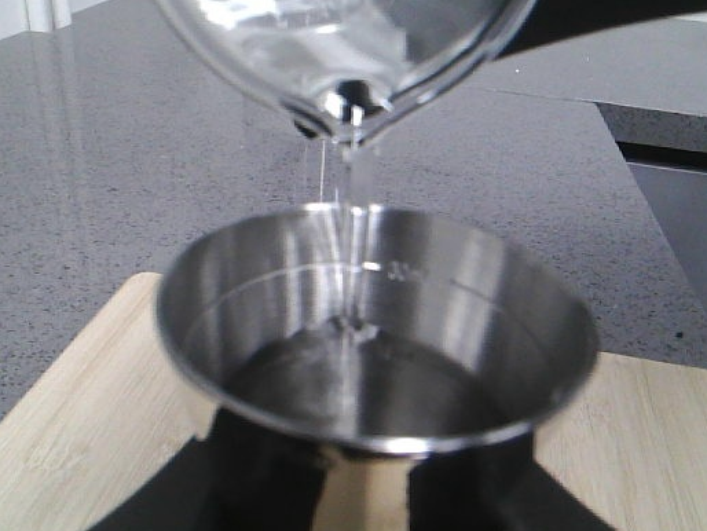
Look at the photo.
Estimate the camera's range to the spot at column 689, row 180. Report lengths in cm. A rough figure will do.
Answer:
74 cm
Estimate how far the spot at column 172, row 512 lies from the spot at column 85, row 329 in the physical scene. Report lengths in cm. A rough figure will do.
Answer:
23 cm
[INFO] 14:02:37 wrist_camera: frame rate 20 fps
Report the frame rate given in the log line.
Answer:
The logged frame rate is 20 fps.
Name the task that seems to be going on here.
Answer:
Pouring a clear liquid into a metal cup.
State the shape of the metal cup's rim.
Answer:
The rim of the metal cup is round.
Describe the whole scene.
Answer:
A clear liquid streams from a transparent container at the top into a shiny metal cup held between dark gripper fingers. Below the cup is a light wooden board, which rests on a speckled grey countertop.
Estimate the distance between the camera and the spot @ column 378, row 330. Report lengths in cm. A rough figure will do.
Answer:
9 cm
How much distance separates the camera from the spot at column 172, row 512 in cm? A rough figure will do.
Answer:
8 cm
